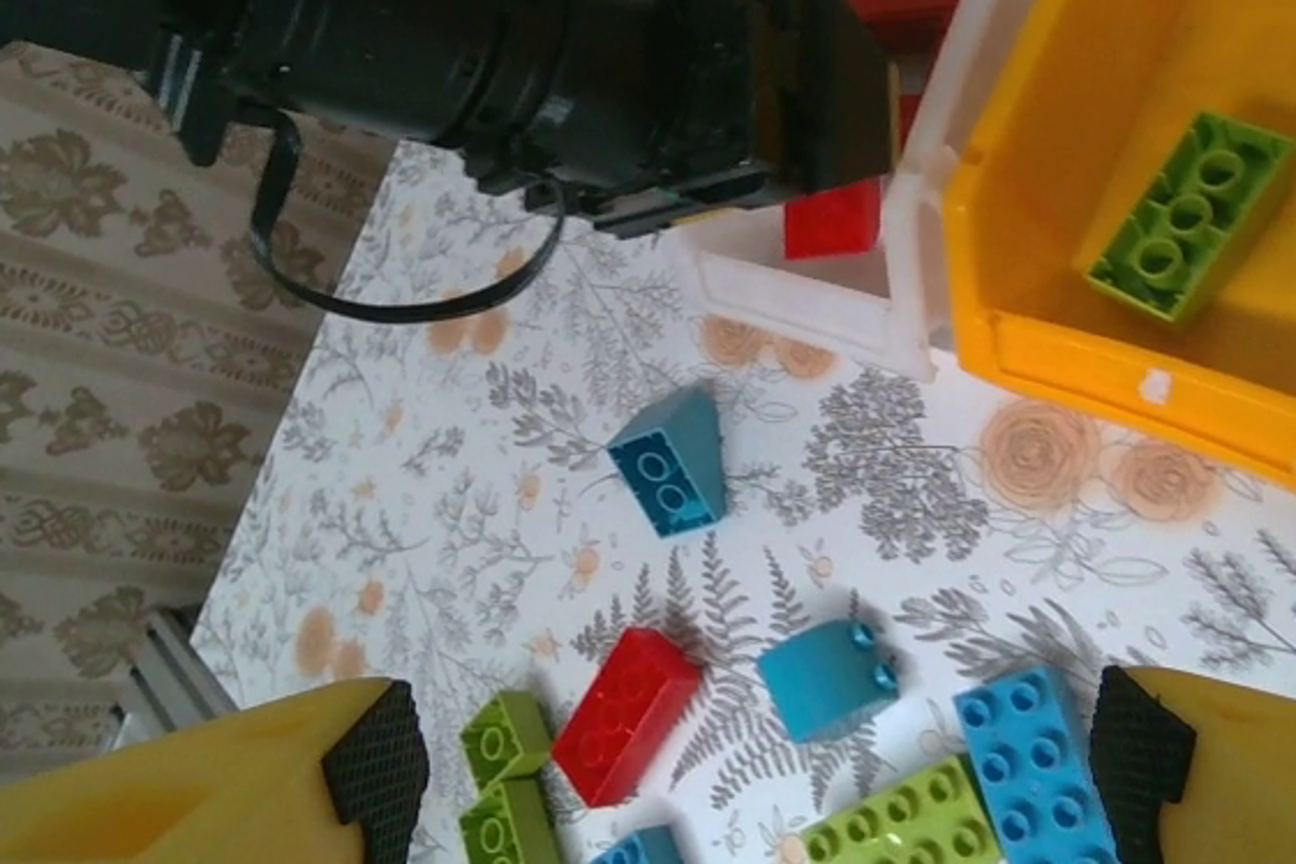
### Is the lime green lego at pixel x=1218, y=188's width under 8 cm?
yes

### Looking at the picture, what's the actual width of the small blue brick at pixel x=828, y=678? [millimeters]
40 mm

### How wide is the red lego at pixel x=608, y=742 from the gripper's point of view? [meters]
0.036 m

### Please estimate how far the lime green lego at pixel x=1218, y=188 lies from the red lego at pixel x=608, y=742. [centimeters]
29.5 cm

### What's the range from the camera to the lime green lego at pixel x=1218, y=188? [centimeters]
27.0 cm

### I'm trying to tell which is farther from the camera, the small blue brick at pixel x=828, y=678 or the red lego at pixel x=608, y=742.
the red lego

